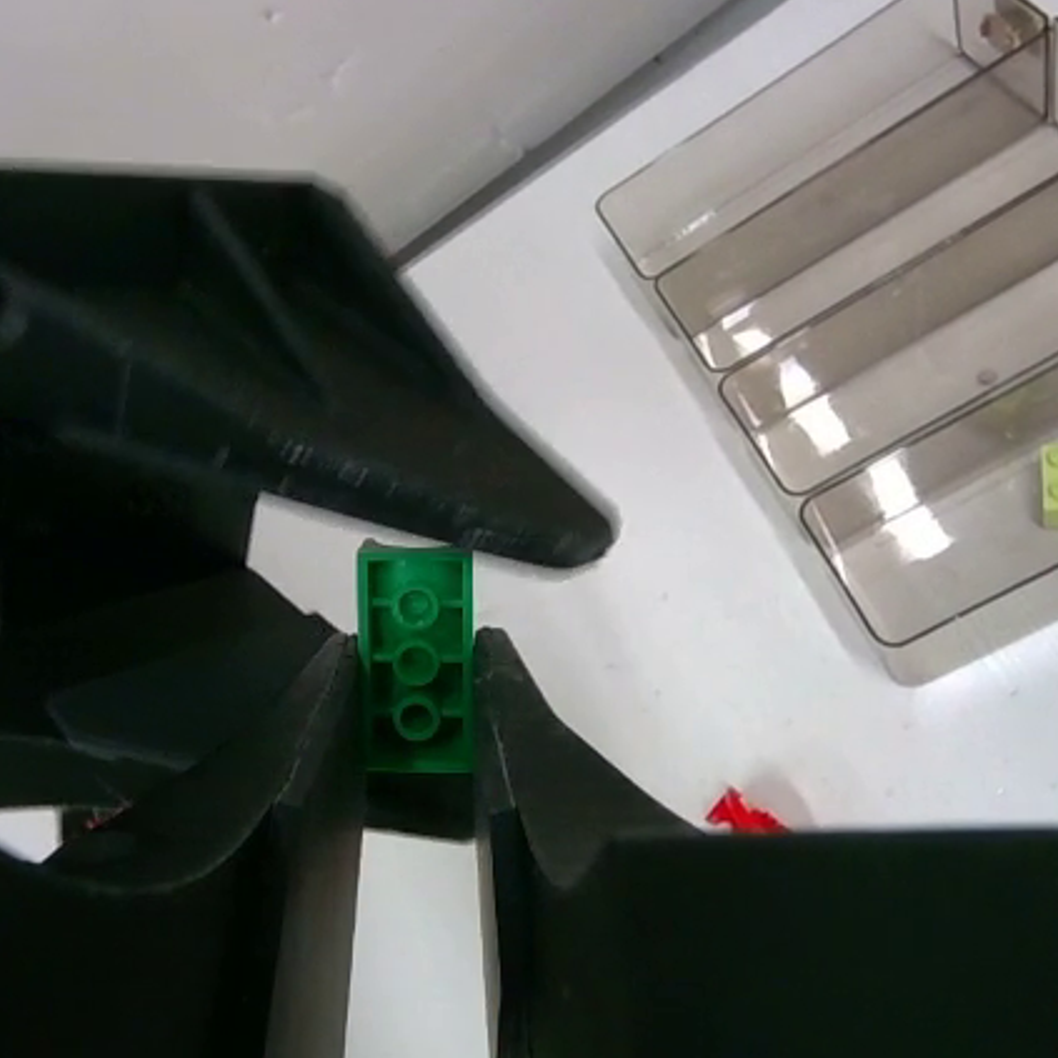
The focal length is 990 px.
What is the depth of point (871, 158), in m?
0.52
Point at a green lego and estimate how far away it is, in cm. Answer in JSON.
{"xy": [416, 594], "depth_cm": 13.6}
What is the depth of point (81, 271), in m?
0.14
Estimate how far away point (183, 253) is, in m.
0.15
